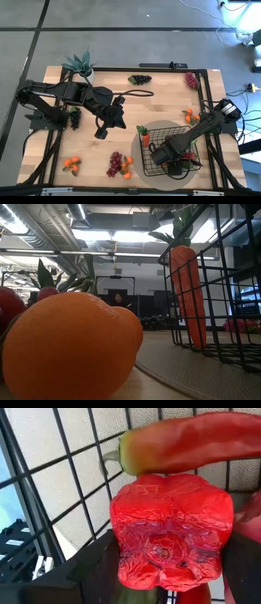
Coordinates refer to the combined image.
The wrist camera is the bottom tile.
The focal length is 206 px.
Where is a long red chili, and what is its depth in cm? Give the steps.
Location: (217, 437)
Edges: (205, 412), (213, 462)
Span in pixels = √((213 - 205)² + (462 - 412)²) = 51 px
True span ≈ 3.1 cm
Depth = focal length × true span / span in pixels = 206 × 3.1 / 51 = 12.5 cm
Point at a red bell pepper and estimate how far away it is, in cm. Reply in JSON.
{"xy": [166, 533], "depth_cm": 9.3}
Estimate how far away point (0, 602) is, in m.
0.036
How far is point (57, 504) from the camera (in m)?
0.213
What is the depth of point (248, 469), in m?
0.159
